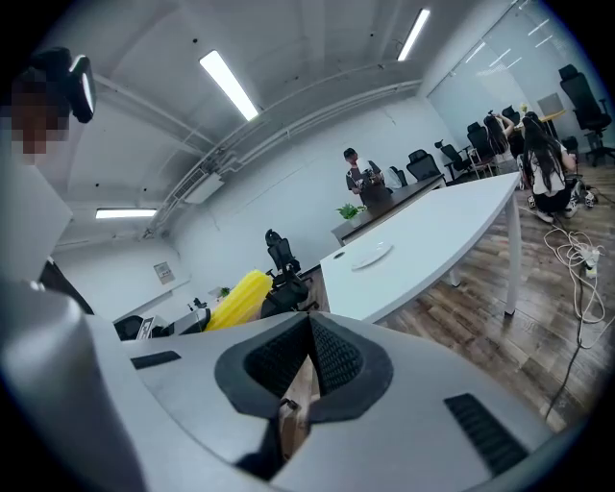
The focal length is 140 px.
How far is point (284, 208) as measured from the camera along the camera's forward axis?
3.160m

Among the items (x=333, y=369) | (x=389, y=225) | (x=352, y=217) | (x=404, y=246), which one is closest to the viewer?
(x=333, y=369)

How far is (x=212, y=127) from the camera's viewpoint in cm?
209.1

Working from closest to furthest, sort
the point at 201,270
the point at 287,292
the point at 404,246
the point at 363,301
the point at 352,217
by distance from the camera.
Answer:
the point at 363,301, the point at 404,246, the point at 352,217, the point at 287,292, the point at 201,270

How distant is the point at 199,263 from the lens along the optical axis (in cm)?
355.8

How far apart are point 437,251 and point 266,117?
11.391 feet

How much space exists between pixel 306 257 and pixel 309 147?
247.6 cm

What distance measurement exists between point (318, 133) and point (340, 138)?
52.0 centimetres

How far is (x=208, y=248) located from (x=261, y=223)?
1755 mm

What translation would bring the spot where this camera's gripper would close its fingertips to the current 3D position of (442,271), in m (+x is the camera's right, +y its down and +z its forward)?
(0.306, 0.016, 0.149)

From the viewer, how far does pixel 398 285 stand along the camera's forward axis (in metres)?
0.295

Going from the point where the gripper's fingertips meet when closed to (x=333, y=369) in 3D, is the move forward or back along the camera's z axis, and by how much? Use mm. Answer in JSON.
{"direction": "back", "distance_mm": 33}

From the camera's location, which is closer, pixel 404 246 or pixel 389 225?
pixel 404 246

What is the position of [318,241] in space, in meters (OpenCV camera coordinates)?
(0.204, 0.021, 3.173)

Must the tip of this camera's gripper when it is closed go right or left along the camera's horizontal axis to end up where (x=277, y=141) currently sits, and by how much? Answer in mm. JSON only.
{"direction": "left", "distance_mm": 643}

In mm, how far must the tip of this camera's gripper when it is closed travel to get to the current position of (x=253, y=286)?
146

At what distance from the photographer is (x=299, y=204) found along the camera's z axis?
311.8 centimetres

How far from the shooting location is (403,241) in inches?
18.56

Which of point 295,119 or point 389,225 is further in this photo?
point 295,119

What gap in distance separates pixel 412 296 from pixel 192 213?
4.752m

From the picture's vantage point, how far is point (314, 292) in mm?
2306

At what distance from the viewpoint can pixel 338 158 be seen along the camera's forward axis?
2.910m

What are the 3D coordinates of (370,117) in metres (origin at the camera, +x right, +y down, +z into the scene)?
(1.452, -2.922, 2.690)

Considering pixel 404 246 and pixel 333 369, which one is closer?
pixel 333 369

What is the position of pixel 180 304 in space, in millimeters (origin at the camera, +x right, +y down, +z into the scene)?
(-3546, 1747, 3030)

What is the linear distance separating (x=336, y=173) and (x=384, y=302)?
314.8 cm

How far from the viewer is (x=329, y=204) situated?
10.031 feet
